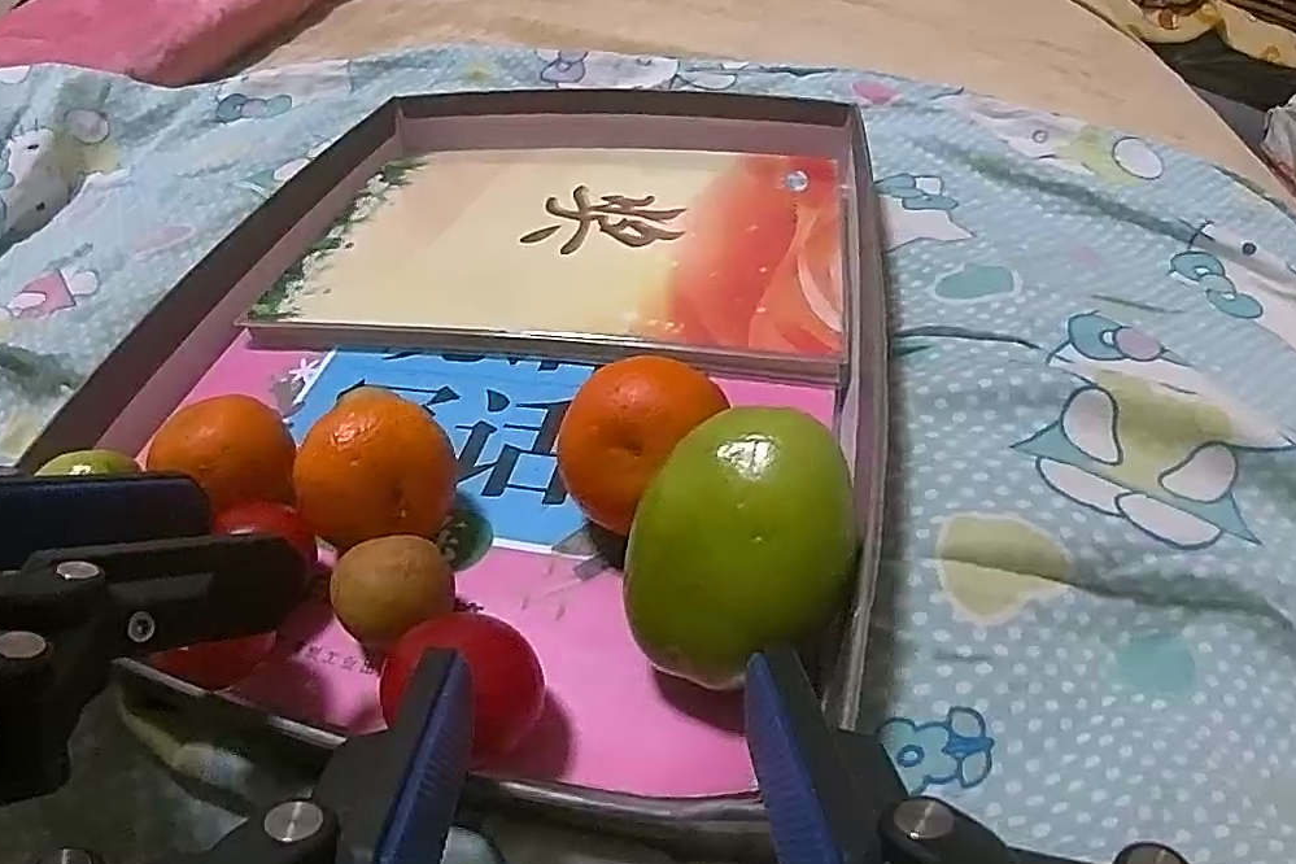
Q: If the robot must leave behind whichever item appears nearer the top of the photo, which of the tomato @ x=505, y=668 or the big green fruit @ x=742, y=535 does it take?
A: the tomato
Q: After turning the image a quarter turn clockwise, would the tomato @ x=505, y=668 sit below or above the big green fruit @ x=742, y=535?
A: above
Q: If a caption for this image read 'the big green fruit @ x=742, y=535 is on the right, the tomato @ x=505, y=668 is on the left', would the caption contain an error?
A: no
